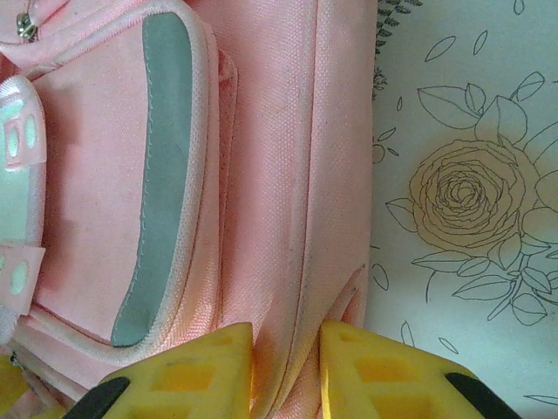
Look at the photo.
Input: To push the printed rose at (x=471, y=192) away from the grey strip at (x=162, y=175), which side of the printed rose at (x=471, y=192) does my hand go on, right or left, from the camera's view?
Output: Left
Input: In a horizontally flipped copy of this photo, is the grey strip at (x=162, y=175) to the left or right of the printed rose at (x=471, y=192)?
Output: Right
